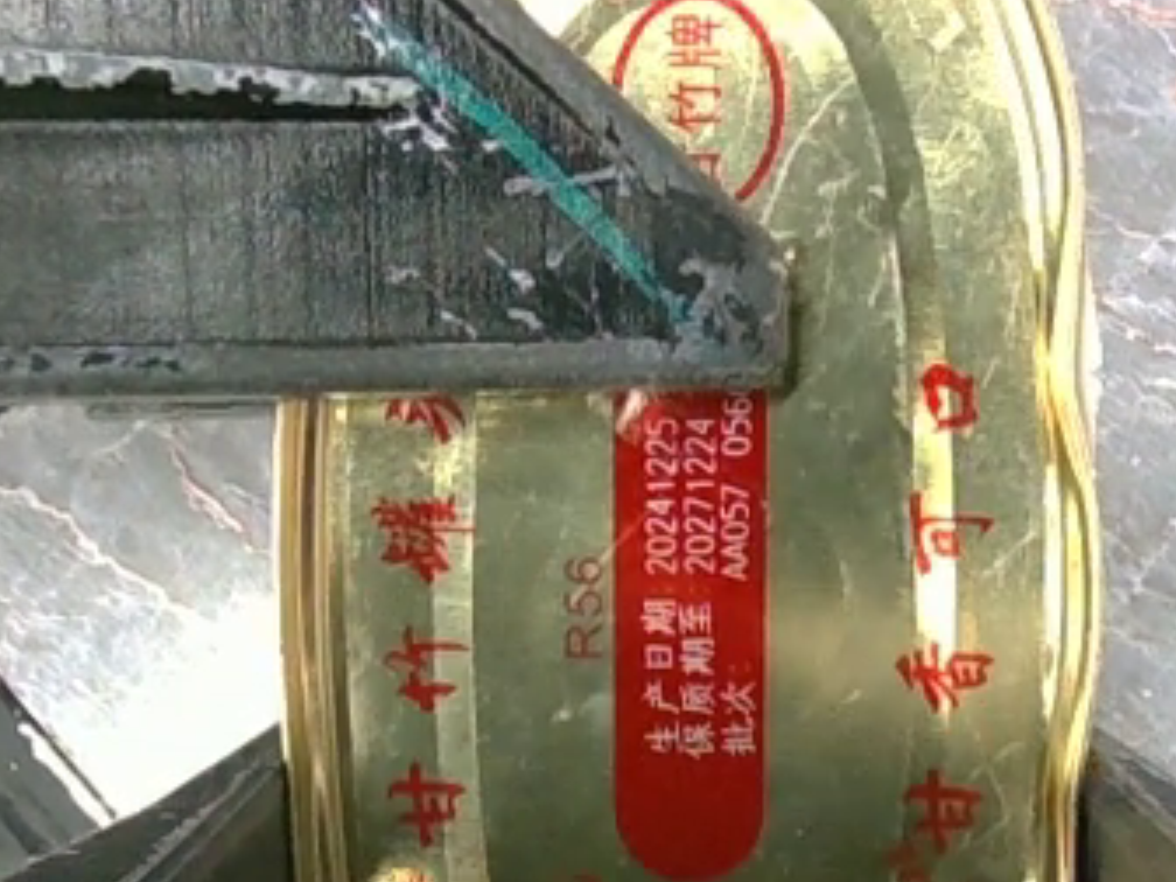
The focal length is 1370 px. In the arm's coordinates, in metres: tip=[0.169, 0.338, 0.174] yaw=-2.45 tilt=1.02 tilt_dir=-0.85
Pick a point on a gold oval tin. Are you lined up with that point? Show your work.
Gold oval tin: at (687, 694)
Spot straight below the gripper: (682, 746)
Offset right in the picture ≈ 0.002 m
Offset up in the picture ≈ 0.005 m
Picture right, in the arm's axes = (cos(yaw), sin(yaw)) = (cos(-2.45), sin(-2.45)) = (-0.770, -0.638)
Picture up, in the arm's axes = (-sin(yaw), cos(yaw)) = (0.638, -0.770)
Move = offset right × picture right + offset up × picture up = 0.002 × (-0.770, -0.638) + 0.005 × (0.638, -0.770) = (0.002, -0.005) m
Target = tip + move = (0.169, 0.338) + (0.002, -0.005) = (0.171, 0.333) m
Distance to move = √(0.002² + (-0.005)²) = 0.005 m
Lined up (within 0.02 m)? 0.005 < 0.02, so yes
